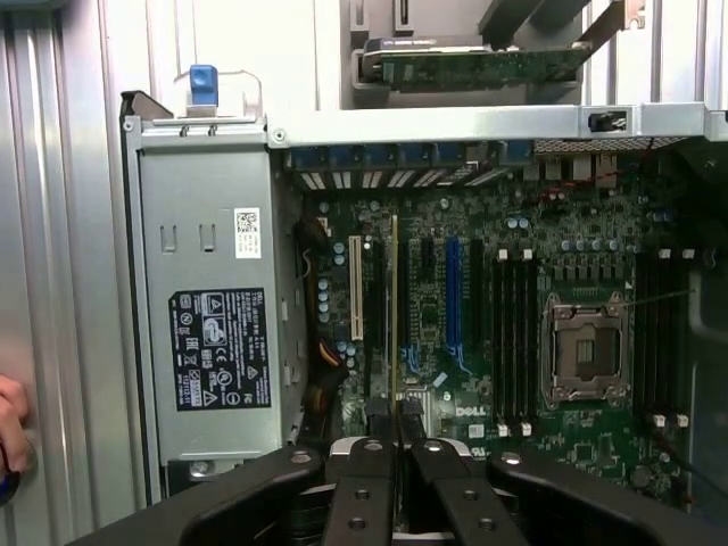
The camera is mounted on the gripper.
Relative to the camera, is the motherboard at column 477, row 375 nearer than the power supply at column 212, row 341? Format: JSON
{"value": false}
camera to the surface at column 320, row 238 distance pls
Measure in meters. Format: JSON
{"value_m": 0.309}
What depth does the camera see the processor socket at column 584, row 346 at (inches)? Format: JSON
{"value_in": 15.2}
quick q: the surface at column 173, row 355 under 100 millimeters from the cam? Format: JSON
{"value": false}
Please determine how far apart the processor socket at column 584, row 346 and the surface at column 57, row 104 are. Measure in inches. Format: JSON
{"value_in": 19.7}
